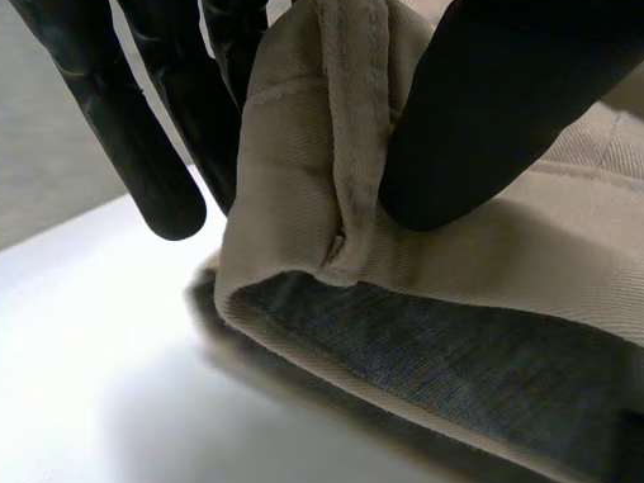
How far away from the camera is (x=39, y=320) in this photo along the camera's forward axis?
353mm

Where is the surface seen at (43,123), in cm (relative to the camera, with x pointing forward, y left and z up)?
(56.7, 32.6, 13.8)

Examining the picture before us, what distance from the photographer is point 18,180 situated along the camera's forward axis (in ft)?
1.854

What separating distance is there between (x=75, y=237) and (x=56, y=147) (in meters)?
0.137

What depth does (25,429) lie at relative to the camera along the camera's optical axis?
0.798ft

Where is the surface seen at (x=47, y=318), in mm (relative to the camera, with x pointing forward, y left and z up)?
(348, 195, -55)

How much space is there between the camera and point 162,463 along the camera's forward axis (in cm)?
21.4

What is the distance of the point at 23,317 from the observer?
1.194ft

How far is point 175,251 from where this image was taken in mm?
396

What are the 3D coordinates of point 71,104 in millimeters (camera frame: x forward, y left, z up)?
(579, 299, 164)

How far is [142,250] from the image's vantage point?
16.48 inches

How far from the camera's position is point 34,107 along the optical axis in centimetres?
55.9

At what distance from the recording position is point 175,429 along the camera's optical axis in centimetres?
22.9

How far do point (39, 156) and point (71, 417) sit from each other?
0.434m
